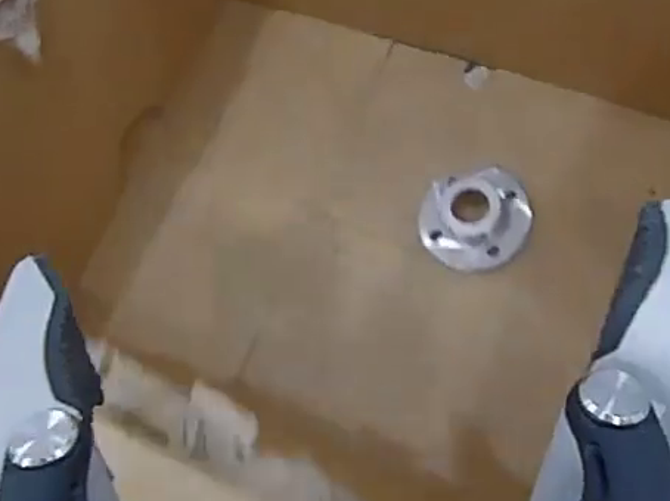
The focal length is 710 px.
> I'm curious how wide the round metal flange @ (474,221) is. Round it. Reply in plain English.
I'd say 2 in.
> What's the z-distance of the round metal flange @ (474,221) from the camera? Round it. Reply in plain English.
Close to 14 in.
